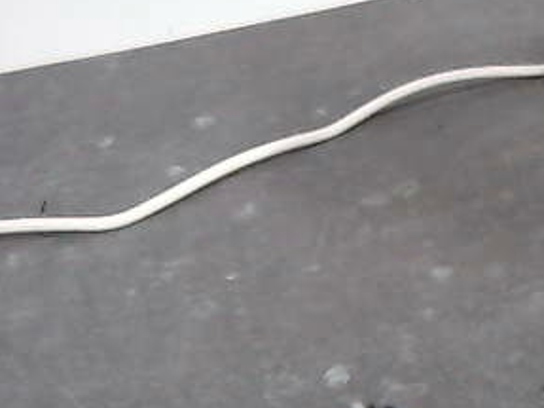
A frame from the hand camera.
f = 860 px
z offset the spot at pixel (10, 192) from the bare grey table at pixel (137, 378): 19.0 cm
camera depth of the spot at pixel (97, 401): 34.7 cm
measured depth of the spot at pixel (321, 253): 40.7 cm
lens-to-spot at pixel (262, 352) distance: 35.0 cm
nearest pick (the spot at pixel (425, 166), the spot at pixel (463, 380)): The spot at pixel (463, 380)
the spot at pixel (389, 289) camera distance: 36.8 cm
